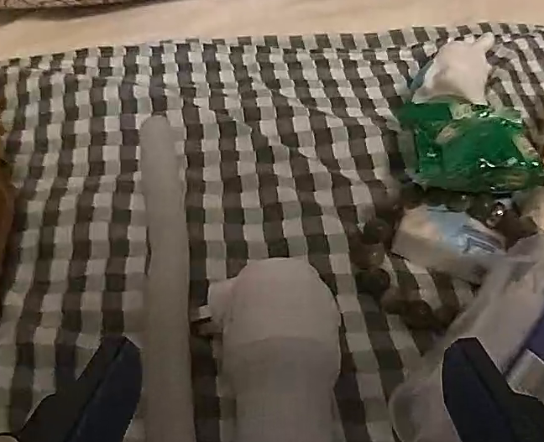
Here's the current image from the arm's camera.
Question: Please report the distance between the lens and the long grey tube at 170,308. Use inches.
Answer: I'd estimate 8.4 inches.

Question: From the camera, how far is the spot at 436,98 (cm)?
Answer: Around 27.5 centimeters.

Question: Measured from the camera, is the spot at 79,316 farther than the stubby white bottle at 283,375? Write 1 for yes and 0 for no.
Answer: 1

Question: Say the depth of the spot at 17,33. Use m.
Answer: Estimated at 0.377 meters.

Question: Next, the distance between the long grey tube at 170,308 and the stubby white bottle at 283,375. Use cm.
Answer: Around 6.6 centimeters.

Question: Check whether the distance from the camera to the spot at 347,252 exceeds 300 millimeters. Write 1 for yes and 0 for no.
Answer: 0

